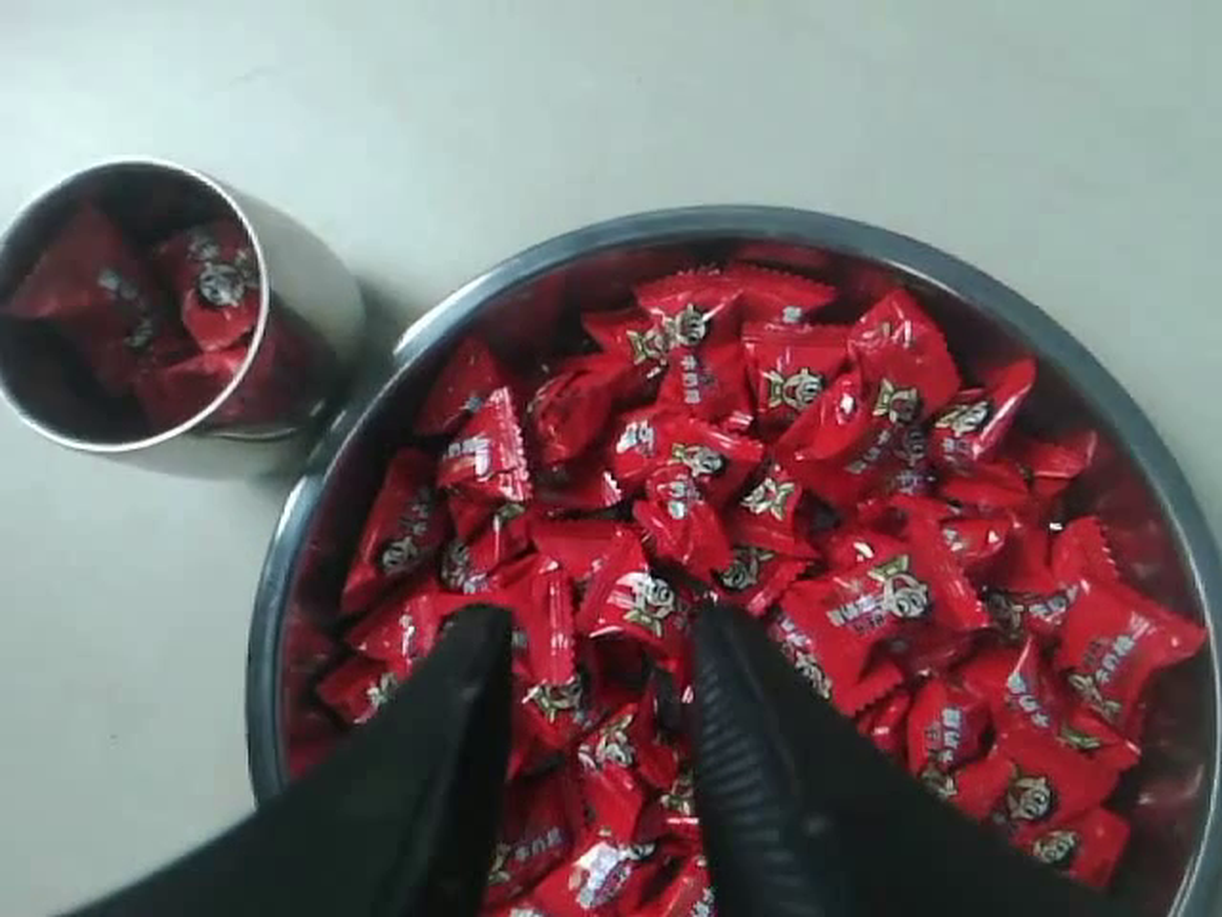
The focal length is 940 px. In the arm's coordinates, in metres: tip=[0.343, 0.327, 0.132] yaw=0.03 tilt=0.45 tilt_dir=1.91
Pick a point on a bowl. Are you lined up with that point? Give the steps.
Bowl: pixel (316, 501)
Spot straight below the gripper: (665, 577)
Gap right in the picture ≈ -0.086 m
Gap up in the picture ≈ 0.019 m
Picture right, in the arm's axes = (cos(yaw), sin(yaw)) = (cos(0.03), sin(0.03)) = (1.000, 0.030)
Picture up, in the arm's axes = (-sin(yaw), cos(yaw)) = (-0.030, 1.000)
Move = gap right × picture right + gap up × picture up = -0.086 × (1.000, 0.030) + 0.019 × (-0.030, 1.000) = (-0.087, 0.016) m
Goal = tip + move = (0.343, 0.327) + (-0.087, 0.016) = (0.256, 0.343) m
Length of the move = √((-0.087)² + 0.016²) = 0.088 m
Lined up (within 0.02 m)? 0.088 ≥ 0.02, so no
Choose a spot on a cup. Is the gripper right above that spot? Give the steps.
Cup: pixel (316, 287)
Spot straight below the gripper: (665, 577)
Gap right in the picture ≈ -0.084 m
Gap up in the picture ≈ 0.071 m
Picture right, in the arm's axes = (cos(yaw), sin(yaw)) = (cos(0.03), sin(0.03)) = (1.000, 0.030)
Picture up, in the arm's axes = (-sin(yaw), cos(yaw)) = (-0.030, 1.000)
Move = gap right × picture right + gap up × picture up = -0.084 × (1.000, 0.030) + 0.071 × (-0.030, 1.000) = (-0.086, 0.068) m
Goal = tip + move = (0.343, 0.327) + (-0.086, 0.068) = (0.257, 0.395) m
Length of the move = √((-0.086)² + 0.068²) = 0.110 m
Lined up (within 0.02 m)? 0.110 ≥ 0.02, so no
